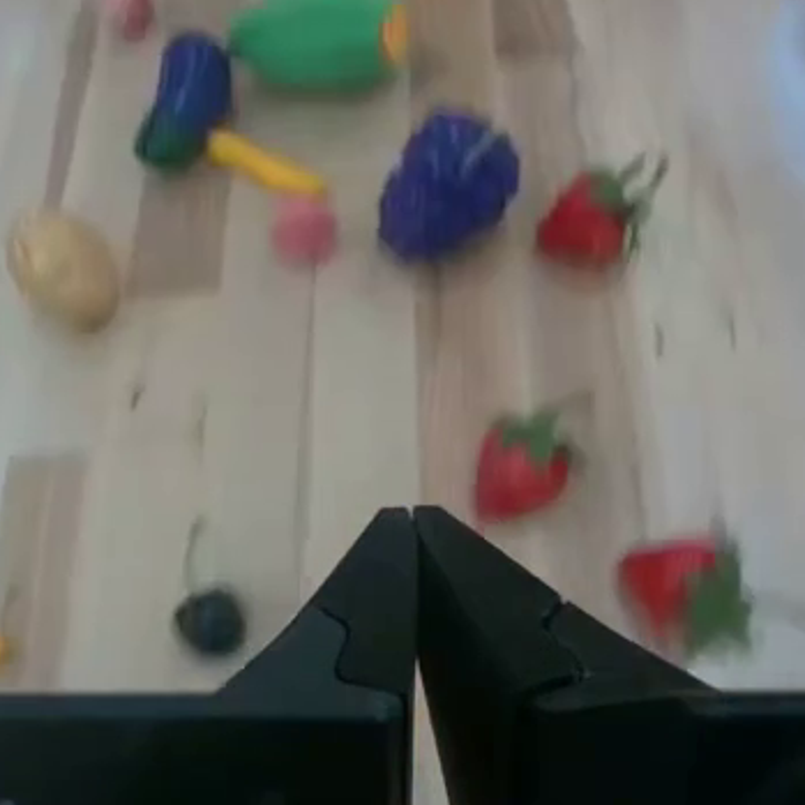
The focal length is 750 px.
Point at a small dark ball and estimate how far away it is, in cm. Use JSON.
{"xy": [211, 617], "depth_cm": 25.9}
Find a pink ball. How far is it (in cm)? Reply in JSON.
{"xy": [303, 236], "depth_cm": 32.3}
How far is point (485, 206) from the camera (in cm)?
29.5
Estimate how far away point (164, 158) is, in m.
0.358
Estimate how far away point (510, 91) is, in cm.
35.3
